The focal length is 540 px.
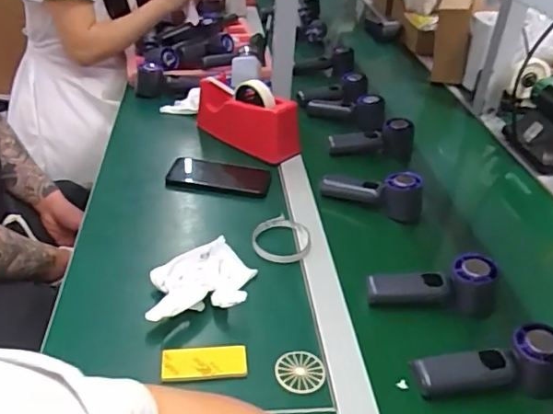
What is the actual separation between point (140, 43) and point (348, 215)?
649 mm

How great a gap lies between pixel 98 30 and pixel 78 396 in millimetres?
970

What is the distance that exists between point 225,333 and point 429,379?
0.741 feet

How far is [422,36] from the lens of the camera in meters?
1.345

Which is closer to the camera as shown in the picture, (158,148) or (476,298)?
(476,298)

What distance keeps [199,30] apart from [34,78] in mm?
381

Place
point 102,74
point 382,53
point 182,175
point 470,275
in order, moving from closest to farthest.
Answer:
point 470,275 < point 182,175 < point 102,74 < point 382,53

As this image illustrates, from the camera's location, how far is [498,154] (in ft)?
3.517

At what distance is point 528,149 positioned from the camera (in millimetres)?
956

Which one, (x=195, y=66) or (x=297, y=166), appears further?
(x=195, y=66)

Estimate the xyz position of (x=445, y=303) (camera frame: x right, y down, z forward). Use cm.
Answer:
(19.9, 11.3, 64.9)

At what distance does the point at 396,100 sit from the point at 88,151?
73.2 centimetres

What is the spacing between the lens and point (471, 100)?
3.824ft

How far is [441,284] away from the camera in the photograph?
0.647m

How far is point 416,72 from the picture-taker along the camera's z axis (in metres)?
1.289

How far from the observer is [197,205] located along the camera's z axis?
31.36 inches

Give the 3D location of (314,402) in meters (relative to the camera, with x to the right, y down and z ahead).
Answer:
(0.037, 0.191, 0.540)

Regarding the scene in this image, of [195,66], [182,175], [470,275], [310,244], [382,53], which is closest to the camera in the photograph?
[470,275]

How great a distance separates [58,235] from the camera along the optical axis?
1.000 meters

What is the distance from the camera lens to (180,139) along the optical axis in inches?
37.78

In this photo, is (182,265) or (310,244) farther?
(310,244)

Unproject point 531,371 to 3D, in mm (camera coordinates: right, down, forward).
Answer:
(250, 161, 546)

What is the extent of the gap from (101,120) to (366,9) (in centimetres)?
107.8
